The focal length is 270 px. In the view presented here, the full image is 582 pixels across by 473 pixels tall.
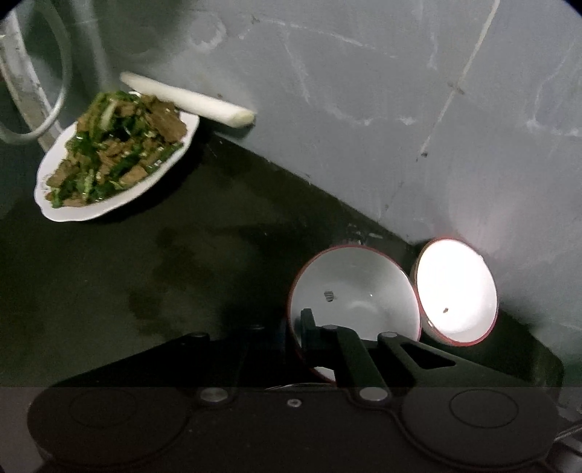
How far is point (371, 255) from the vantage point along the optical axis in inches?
7.14

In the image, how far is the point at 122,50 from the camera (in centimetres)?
22.6

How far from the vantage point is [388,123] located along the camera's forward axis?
16.3 centimetres

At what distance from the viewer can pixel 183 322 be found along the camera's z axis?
0.18 meters

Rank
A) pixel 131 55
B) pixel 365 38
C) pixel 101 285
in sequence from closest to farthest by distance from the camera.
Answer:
pixel 365 38, pixel 101 285, pixel 131 55

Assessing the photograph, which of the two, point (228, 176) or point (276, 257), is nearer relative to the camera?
point (276, 257)

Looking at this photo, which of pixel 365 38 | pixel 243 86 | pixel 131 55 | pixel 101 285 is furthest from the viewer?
pixel 131 55

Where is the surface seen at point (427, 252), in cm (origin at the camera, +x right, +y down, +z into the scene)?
(9.8, 0.3, 18.5)

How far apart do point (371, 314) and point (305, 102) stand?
166mm

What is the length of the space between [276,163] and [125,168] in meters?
0.14

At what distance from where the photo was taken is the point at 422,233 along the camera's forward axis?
21.8 cm

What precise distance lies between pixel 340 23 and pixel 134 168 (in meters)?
0.19

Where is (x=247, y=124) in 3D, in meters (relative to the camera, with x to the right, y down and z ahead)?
(-0.043, -0.113, 0.228)

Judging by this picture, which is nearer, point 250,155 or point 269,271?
point 269,271

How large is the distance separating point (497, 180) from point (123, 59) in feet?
1.42

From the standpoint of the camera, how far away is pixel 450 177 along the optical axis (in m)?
0.16

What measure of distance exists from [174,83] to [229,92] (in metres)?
0.08

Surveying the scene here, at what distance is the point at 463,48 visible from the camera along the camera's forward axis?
0.307 ft

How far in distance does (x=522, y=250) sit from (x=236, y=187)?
25.3 centimetres

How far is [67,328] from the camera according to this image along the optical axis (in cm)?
15.9

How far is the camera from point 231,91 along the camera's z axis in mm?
213

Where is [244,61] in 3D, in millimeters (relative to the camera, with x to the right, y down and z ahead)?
(-41, -152, 180)

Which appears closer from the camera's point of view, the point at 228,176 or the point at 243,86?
the point at 243,86
